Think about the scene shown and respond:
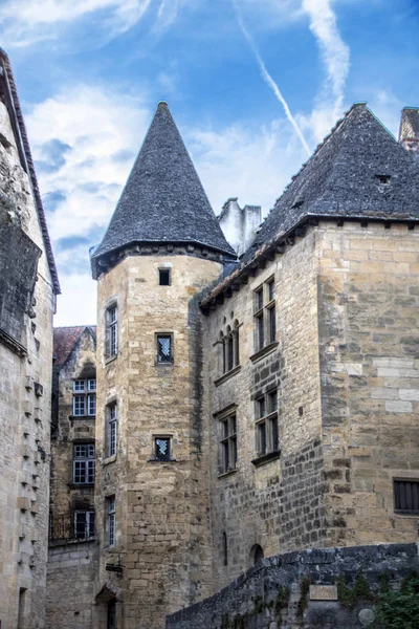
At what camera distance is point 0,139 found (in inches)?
998

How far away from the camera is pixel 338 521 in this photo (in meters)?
21.2

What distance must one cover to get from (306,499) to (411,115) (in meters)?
12.1

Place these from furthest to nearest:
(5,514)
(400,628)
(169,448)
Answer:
(169,448), (5,514), (400,628)

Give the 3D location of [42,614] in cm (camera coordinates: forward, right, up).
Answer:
(2455, -372, -669)

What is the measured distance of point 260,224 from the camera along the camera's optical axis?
33.2 m

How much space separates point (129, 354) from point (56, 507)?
10.3 metres

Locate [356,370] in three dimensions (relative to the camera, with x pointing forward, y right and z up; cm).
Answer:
(2230, 298, -113)

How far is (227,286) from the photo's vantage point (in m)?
27.4

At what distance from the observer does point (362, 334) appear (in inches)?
888

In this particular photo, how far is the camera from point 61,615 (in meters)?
28.7

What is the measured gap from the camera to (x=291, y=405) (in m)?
23.5

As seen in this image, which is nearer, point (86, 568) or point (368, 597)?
point (368, 597)

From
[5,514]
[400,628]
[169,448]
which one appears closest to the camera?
[400,628]

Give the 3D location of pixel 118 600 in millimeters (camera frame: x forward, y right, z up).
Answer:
(26484, -2178, -6862)

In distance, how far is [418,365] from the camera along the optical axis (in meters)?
22.5

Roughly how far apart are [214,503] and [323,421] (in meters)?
6.39

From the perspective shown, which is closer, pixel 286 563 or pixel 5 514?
pixel 286 563

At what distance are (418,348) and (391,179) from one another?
4.20m

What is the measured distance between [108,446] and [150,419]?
5.30 ft

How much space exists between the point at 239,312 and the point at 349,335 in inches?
199

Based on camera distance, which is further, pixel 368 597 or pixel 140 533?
pixel 140 533

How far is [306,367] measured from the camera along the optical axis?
22.9 meters
